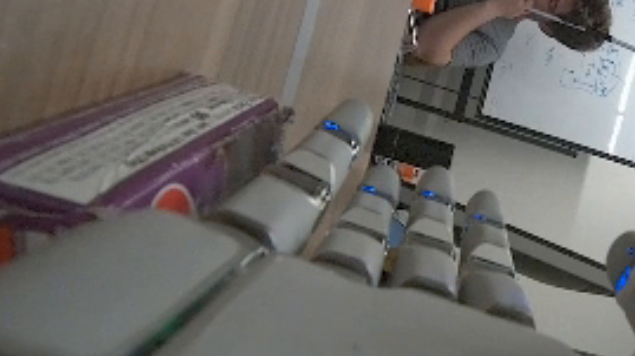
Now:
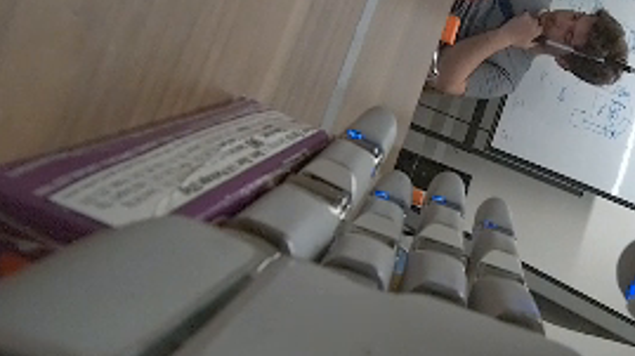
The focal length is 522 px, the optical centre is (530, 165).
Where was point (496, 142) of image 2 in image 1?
[487, 109]
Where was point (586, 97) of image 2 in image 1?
[574, 59]
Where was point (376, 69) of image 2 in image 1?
[336, 45]
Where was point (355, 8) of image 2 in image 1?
out of view
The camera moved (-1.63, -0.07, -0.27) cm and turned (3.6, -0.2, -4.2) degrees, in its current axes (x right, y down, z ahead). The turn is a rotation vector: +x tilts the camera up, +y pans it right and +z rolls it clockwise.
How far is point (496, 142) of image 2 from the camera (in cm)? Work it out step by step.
In image 1: (487, 109)
Lens distortion: small
Corrected for the turn = (487, 109) rotated by (-3.6, 0.2, 4.2) degrees = (492, 139)
Shift in x = 492 - 496 = -4 px, too small to triangulate
Depth by eye: about 206.2 cm
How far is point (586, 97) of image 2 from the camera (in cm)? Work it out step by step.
In image 1: (574, 59)
Lens distortion: small, but non-square pixels can throw off triangulation
Depth by eye: about 212.9 cm
